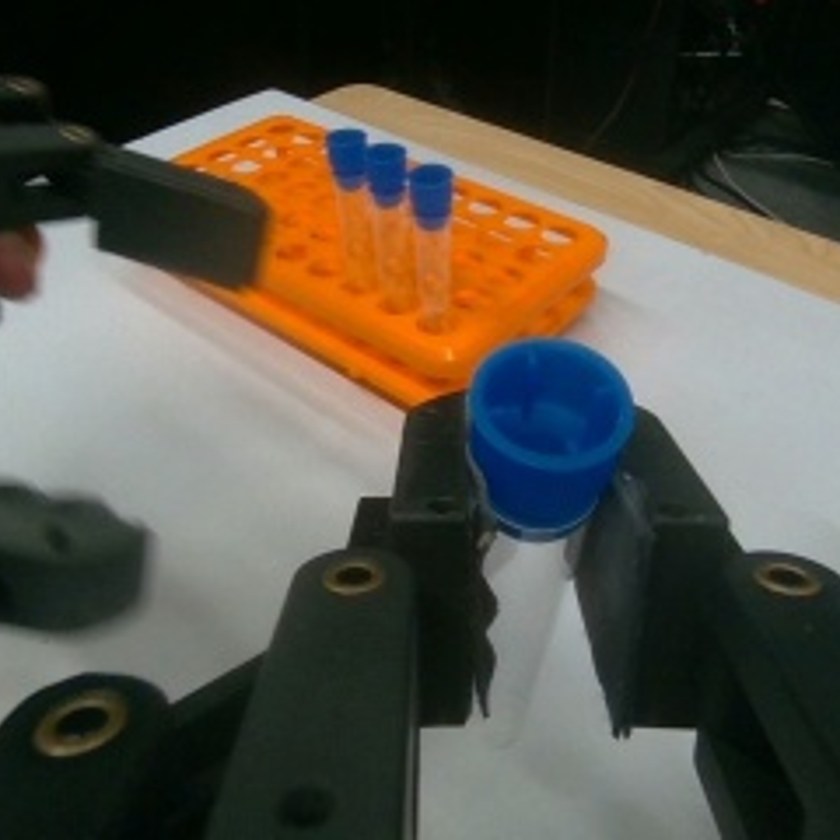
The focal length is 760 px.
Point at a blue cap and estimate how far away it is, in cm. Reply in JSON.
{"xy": [551, 411], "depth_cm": 7.5}
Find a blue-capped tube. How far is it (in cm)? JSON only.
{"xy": [432, 176], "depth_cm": 26.8}
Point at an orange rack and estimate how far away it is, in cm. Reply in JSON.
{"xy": [526, 253], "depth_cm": 36.0}
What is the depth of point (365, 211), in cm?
30.0
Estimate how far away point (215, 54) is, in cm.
129.5
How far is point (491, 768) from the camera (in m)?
0.231
